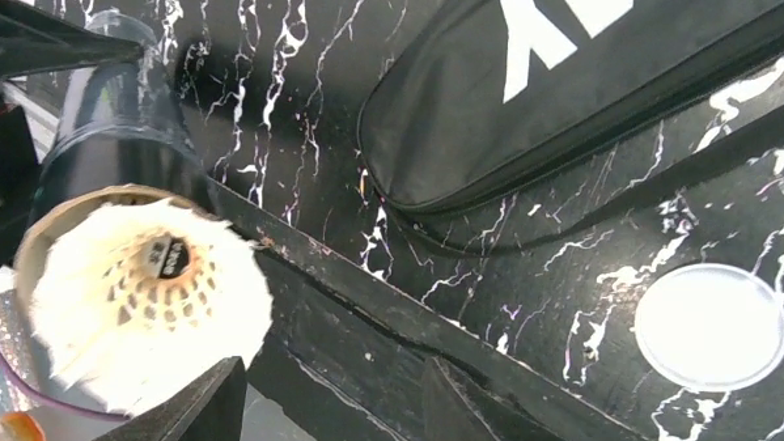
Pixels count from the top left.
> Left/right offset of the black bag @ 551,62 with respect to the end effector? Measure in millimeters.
right by 116 mm
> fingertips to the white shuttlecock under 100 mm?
yes
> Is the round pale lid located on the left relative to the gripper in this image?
no
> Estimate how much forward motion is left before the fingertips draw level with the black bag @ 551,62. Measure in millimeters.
~212 mm
